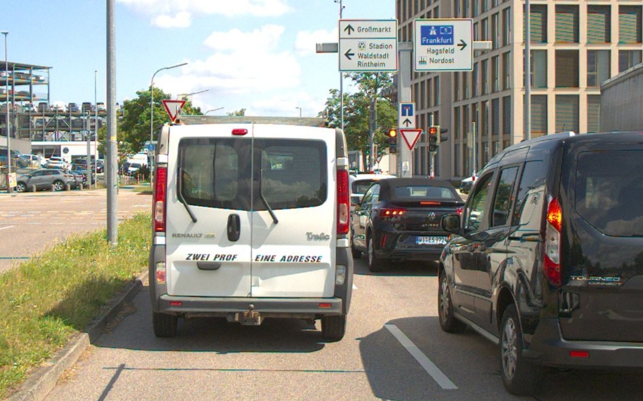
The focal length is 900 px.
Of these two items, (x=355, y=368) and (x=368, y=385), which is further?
(x=355, y=368)

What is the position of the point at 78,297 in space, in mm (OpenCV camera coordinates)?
(-2533, 969, 9326)

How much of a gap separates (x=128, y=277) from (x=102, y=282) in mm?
1179

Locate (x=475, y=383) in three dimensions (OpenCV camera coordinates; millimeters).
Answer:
(1152, 1313, 6923)

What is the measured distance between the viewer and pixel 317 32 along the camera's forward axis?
31582 millimetres

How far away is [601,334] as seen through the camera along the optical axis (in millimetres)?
5959

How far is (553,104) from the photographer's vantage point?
75272 mm

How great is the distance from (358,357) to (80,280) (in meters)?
4.15

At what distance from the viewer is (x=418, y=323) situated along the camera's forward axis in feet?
31.9

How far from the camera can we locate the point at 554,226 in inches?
245

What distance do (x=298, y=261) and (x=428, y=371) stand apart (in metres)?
1.49

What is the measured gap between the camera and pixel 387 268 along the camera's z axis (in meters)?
15.2

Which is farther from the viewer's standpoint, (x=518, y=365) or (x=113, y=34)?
(x=113, y=34)

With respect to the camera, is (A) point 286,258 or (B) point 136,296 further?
(B) point 136,296

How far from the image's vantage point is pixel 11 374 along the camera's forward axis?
610 centimetres

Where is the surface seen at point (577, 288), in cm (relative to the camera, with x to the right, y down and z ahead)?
(167, 55, 606)

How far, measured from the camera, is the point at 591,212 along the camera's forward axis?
20.1 feet

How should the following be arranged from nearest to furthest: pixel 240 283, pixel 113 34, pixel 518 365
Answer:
pixel 518 365 → pixel 240 283 → pixel 113 34

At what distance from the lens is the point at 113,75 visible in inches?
625

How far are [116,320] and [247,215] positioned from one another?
227 centimetres

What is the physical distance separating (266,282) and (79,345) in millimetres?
1706

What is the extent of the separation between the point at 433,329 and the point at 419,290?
321cm

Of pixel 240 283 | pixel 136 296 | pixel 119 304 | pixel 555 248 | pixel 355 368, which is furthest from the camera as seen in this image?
pixel 136 296
